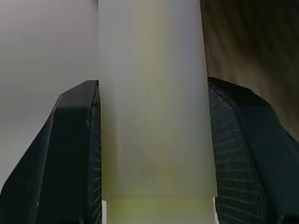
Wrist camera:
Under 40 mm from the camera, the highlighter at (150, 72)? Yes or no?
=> no
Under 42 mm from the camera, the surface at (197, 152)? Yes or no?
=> no
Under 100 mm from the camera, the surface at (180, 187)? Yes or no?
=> yes
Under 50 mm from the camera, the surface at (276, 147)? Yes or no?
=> no
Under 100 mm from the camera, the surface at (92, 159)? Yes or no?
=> yes
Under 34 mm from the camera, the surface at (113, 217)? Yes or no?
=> no
